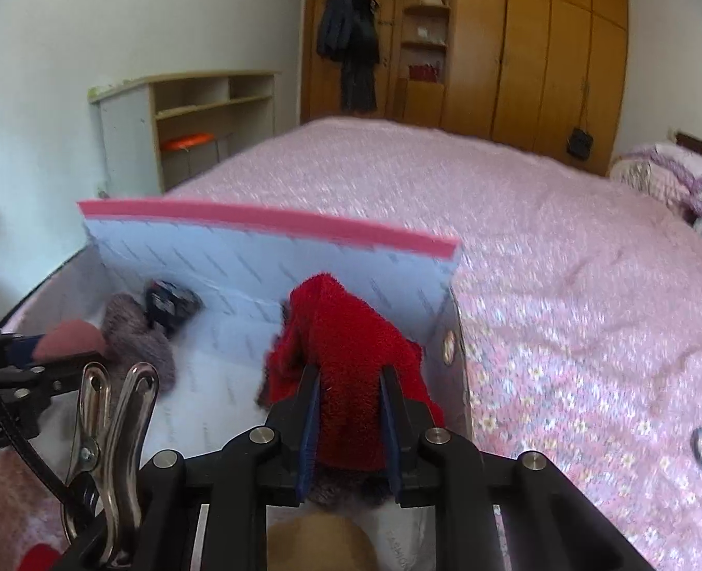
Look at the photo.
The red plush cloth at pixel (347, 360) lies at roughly 11.4 centimetres from the camera.
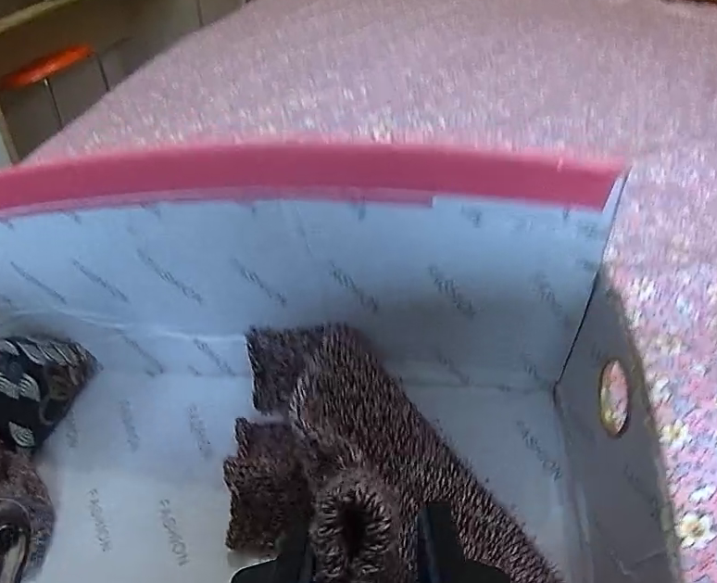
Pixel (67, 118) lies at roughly 153.5 centimetres from the camera.
